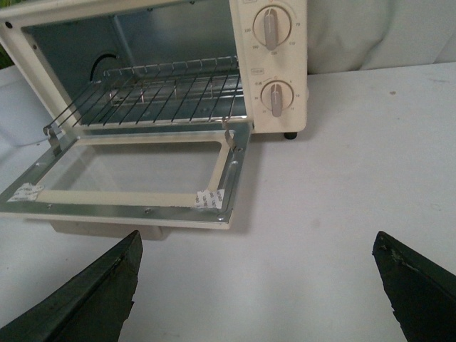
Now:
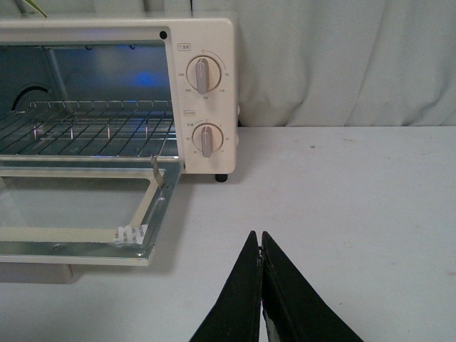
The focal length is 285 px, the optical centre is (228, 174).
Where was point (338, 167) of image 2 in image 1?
[425, 115]
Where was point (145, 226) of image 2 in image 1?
[222, 190]
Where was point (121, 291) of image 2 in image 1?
[205, 248]
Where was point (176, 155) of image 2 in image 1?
[244, 115]
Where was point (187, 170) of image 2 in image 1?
[256, 130]
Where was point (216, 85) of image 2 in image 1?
[285, 38]
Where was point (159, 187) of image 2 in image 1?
[231, 150]
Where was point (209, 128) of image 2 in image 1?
[278, 86]
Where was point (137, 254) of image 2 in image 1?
[218, 219]
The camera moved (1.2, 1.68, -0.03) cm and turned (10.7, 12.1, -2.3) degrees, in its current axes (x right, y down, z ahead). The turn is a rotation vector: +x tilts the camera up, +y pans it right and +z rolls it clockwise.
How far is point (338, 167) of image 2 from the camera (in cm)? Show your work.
In image 1: (425, 115)
Lens distortion: small
Corrected for the turn = (425, 115) rotated by (-10.7, -12.1, 2.3) degrees = (345, 178)
Shift in y = 178 - 167 = 11 px
Pixels from centre = 178 - 174 = 4 px
Depth = (focal length × move down - pixels from centre × move ahead) / shift = (285 × 1.68 - 4 × (-0.03)) / 11 = (478.8 - (-0.12)) / 11 = 478.92 / 11 = 43.5 cm
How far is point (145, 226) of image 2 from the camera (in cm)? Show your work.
In image 1: (222, 190)
Lens distortion: small
Corrected for the turn = (222, 190) rotated by (-10.7, -12.1, 2.3) degrees = (158, 244)
Shift in y = 244 - 226 = 18 px
Pixels from centre = 244 - 174 = 70 px
Depth = (focal length × move down - pixels from centre × move ahead) / shift = (285 × 1.68 - 70 × (-0.03)) / 18 = (478.8 - (-2.1)) / 18 = 480.9 / 18 = 26.7 cm
